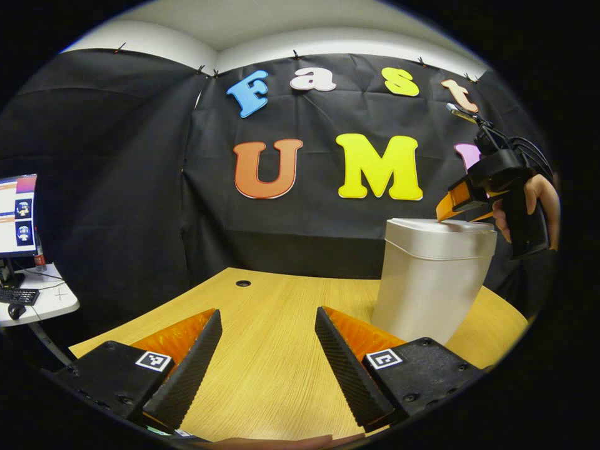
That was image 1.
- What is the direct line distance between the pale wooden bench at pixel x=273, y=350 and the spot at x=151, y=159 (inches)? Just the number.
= 34.5
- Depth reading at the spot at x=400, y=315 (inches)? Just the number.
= 11.0
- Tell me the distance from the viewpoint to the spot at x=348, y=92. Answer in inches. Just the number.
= 28.0
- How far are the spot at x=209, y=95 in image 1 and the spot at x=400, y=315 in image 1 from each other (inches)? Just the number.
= 49.2
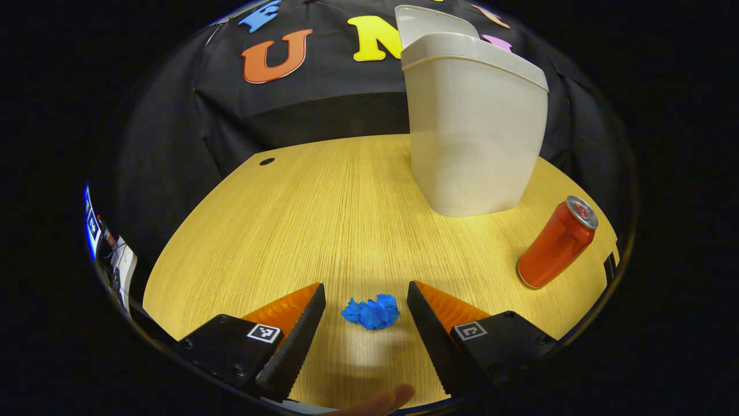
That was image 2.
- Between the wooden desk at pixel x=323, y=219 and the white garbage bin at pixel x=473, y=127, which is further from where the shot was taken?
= wooden desk
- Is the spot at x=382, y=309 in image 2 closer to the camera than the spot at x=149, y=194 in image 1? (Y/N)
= Y
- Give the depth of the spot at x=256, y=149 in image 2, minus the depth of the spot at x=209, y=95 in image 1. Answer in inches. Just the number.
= -6.4
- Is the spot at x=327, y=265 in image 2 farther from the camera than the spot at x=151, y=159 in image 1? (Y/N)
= N
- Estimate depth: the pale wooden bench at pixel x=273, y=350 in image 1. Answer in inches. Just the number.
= 12.4
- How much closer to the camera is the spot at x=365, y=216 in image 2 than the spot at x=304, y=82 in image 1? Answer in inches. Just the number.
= 18.7
